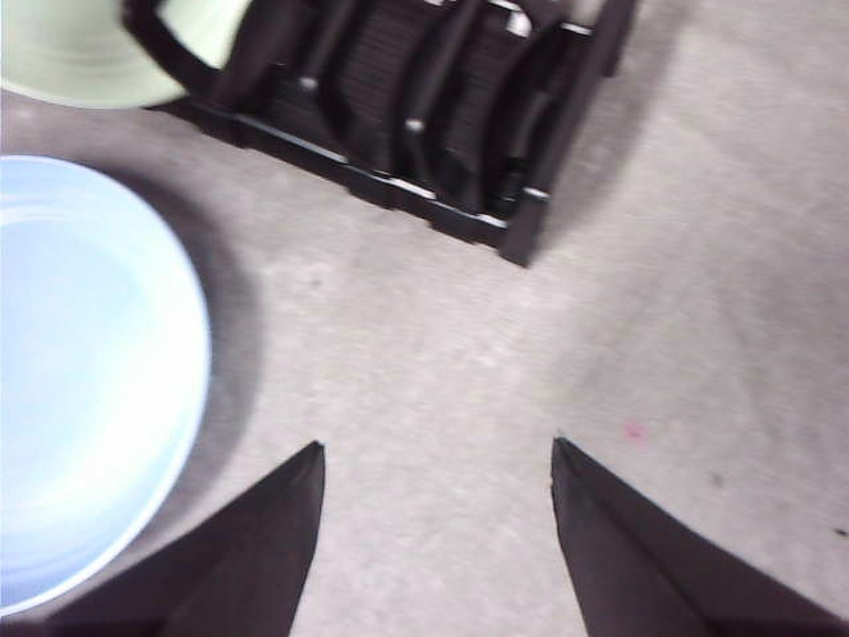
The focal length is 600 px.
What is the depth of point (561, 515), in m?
0.111
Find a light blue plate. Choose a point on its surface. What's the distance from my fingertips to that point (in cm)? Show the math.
Where the fingertips would meet: at (439, 460), depth: about 12.3 cm
Light blue plate: at (104, 337), depth: about 28.1 cm
Ahead = object depth - fingertip depth = 28.1 - 12.3 = 15.8 cm
Right of the fingertips: about -15.6 cm
Down from the fingertips: about -2.0 cm
Straight-line distance = sqrt(ahead^2 + right^2 + down^2) = sqrt(15.8^2 + (-15.6)^2 + (-2.0)^2) = 22.3 cm
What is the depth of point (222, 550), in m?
0.081
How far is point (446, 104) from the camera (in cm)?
22.7
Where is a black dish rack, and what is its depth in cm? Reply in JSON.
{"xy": [443, 109], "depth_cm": 22.6}
